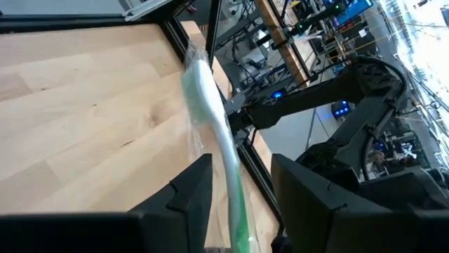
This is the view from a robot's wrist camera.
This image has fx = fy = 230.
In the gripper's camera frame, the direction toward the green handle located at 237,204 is down.
